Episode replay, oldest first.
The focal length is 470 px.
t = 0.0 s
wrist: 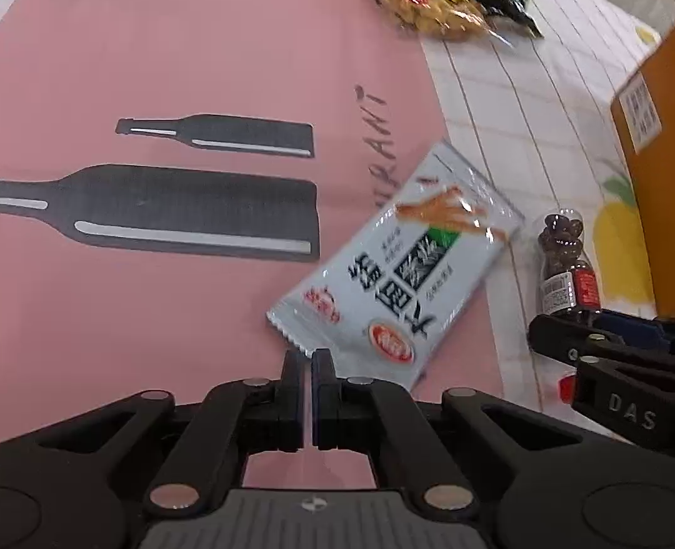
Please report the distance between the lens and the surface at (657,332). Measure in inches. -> 7.1 inches
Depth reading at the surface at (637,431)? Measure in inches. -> 4.7 inches
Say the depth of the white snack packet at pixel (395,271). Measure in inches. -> 7.8 inches
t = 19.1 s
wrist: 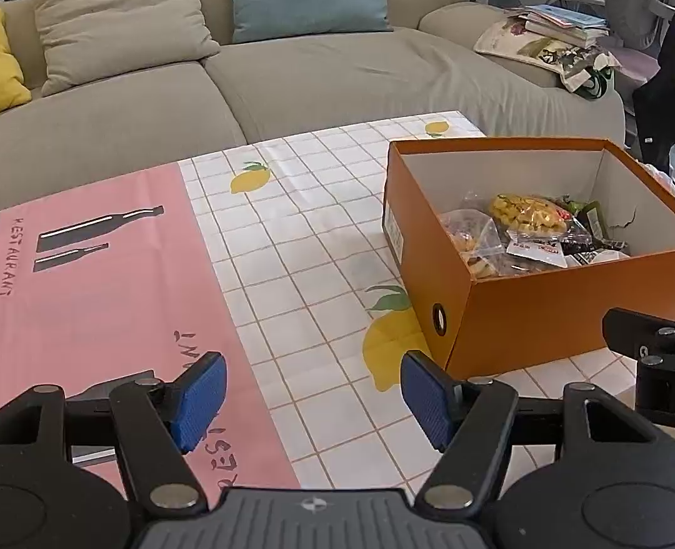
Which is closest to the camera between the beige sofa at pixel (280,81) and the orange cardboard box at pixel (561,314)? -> The orange cardboard box
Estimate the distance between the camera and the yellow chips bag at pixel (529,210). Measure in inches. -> 18.1 inches
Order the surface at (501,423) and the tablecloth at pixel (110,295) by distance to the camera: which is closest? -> The surface at (501,423)
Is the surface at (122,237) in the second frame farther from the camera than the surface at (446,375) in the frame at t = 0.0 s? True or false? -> True
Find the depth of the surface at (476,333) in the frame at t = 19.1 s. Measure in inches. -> 13.4 inches
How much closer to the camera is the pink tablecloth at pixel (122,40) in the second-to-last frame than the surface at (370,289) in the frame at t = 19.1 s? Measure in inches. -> 9.2 inches
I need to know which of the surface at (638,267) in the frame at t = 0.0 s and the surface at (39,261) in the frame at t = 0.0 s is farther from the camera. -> The surface at (638,267) in the frame at t = 0.0 s
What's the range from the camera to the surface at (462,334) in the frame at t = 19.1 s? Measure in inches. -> 13.3 inches
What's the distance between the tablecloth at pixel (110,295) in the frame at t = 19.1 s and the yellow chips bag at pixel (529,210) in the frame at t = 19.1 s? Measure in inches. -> 17.6 inches
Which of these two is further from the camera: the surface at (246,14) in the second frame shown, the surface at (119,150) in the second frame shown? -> The surface at (246,14) in the second frame shown
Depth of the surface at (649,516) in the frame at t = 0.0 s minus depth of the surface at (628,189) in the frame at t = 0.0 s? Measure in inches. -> -10.0 inches
